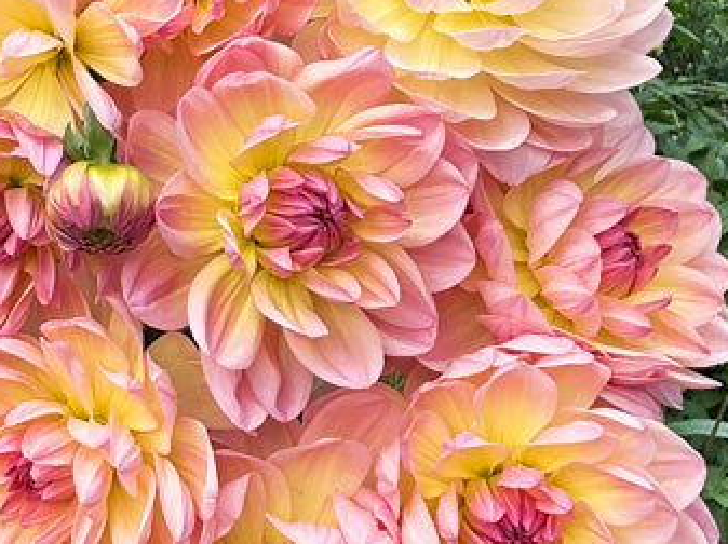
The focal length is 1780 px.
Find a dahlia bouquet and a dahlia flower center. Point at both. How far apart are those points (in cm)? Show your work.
Dahlia bouquet: pixel (230, 234), depth ≈ 54.0 cm
Dahlia flower center: pixel (297, 219), depth ≈ 53.5 cm
Gap in the image plane ≈ 2.1 cm
Depth gap = 54.0 − 53.5 = 0.5 cm
Straight-line distance = √(gap in the image plane² + depth gap²) = √(2.1² + 0.5²) = 2.2 cm
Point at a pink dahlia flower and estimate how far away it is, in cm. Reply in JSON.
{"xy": [299, 225], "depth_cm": 53.3}
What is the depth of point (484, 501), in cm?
54.5
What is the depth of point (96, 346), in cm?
55.1
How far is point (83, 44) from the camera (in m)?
0.551
